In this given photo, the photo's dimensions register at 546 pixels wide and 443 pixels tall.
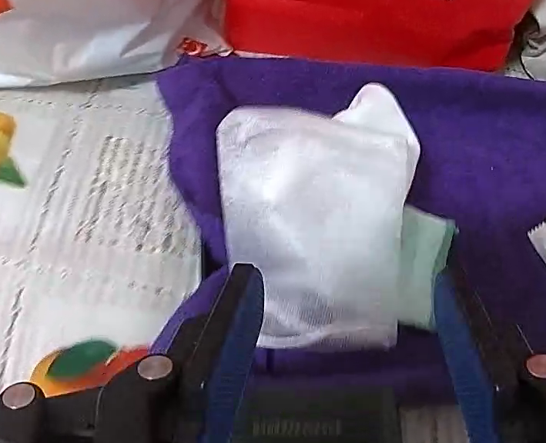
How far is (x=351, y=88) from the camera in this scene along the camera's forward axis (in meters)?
0.30

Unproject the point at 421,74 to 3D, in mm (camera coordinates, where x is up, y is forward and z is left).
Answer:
(100, 302, -101)

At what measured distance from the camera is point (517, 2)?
282mm

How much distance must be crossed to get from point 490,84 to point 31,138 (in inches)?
12.85

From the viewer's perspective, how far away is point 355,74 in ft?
0.98

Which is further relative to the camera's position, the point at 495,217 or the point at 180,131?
the point at 495,217

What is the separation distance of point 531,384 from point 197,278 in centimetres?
19.8

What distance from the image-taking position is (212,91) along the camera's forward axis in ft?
0.90

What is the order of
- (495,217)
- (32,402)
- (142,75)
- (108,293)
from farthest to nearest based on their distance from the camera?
(142,75), (495,217), (108,293), (32,402)

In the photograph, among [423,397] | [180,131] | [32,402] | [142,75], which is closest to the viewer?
[32,402]

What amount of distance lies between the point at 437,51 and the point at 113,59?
23.6 centimetres

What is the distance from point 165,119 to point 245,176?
11.9 cm

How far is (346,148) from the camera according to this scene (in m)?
0.23

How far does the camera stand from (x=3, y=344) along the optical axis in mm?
216

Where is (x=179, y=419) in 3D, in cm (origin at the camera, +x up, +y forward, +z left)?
(-3.5, 7.7, 1.7)

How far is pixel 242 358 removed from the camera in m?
0.10

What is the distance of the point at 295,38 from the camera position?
1.094 feet

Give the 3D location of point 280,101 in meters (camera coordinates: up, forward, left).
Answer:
(0.077, 0.296, -0.004)

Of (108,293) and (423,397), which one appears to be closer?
(423,397)

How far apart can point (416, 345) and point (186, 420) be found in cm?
18.3

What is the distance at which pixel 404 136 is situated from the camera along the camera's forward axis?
0.23m

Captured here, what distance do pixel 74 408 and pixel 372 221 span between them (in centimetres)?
17.5

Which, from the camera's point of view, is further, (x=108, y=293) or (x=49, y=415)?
(x=108, y=293)
